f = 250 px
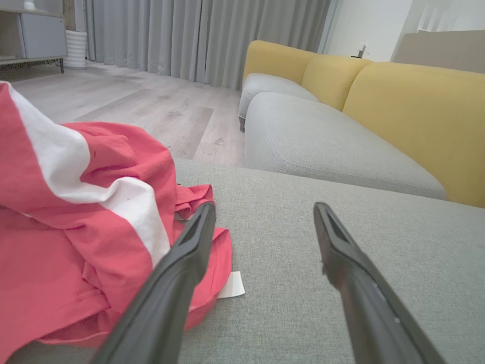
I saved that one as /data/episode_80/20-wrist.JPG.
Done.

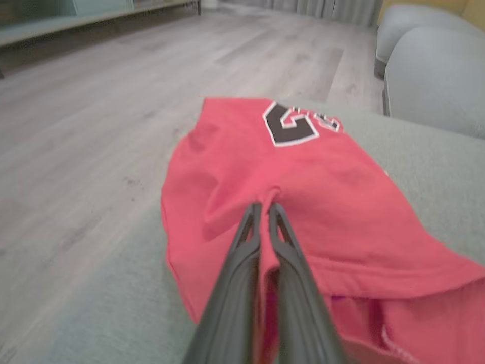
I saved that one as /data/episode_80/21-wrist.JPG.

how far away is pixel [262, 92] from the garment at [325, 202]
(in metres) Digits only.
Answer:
1.25
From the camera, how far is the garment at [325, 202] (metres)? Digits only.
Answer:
0.16
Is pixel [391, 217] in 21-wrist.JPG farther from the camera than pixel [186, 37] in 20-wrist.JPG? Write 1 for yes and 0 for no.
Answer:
0
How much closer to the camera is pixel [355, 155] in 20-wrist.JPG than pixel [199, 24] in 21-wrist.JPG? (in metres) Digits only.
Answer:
1.60
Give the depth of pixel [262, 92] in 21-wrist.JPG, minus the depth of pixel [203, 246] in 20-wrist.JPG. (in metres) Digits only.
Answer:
1.22
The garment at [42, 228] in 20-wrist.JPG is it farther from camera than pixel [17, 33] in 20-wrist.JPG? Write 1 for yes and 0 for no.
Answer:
0
